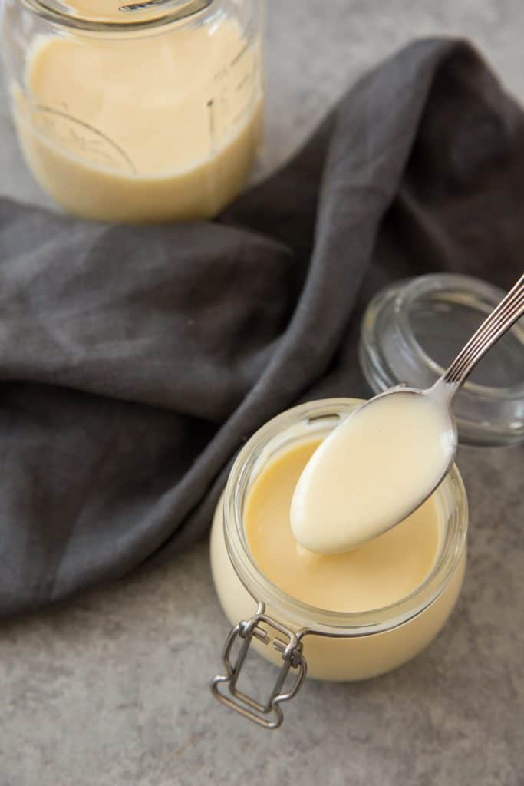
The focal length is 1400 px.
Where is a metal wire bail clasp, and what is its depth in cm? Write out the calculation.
Location: (234, 670)
Edge pixels: (255, 721), (262, 602)
Size in pixels = √((262 - 255)² + (721 - 602)²) = 119 px
True size ≈ 3.6 cm
Depth = focal length × true size / size in pixels = 1400 × 3.6 / 119 = 42.4 cm
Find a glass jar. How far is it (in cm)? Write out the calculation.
Location: (300, 620)
Edge pixels: (279, 724), (317, 401)
Size in pixels = √((317 - 279)² + (724 - 401)²) = 325 px
True size ≈ 10.1 cm
Depth = focal length × true size / size in pixels = 1400 × 10.1 / 325 = 43.5 cm
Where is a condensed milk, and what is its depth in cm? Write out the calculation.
Location: (333, 588)
Edge pixels: (229, 477), (432, 637)
Size in pixels = √((432 - 229)² + (637 - 477)²) = 258 px
True size ≈ 8.1 cm
Depth = focal length × true size / size in pixels = 1400 × 8.1 / 258 = 44.0 cm
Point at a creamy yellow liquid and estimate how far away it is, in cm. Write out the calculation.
Location: (143, 122)
Edge pixels: (21, 133), (261, 110)
Size in pixels = √((261 - 21)² + (133 - 110)²) = 241 px
True size ≈ 8.7 cm
Depth = focal length × true size / size in pixels = 1400 × 8.7 / 241 = 50.5 cm
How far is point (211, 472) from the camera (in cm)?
48.1
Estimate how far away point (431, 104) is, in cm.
55.7
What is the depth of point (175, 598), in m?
0.481
